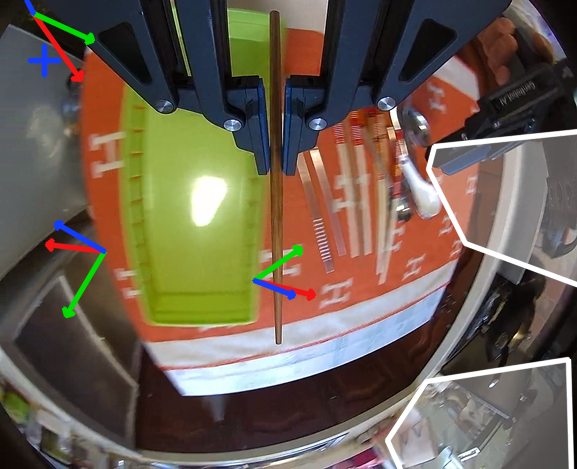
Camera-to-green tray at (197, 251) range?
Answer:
approximately 8.8 inches
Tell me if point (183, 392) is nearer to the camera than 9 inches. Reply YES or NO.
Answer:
NO
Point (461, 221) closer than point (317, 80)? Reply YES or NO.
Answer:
NO
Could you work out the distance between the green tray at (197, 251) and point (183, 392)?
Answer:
approximately 13.7 inches
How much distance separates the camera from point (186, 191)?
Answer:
approximately 7.8 inches
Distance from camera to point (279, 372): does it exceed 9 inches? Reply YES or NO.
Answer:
YES
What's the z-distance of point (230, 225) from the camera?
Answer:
approximately 8.8 inches
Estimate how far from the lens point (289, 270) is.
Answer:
approximately 10.5 inches
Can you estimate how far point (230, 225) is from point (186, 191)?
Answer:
approximately 2.3 inches
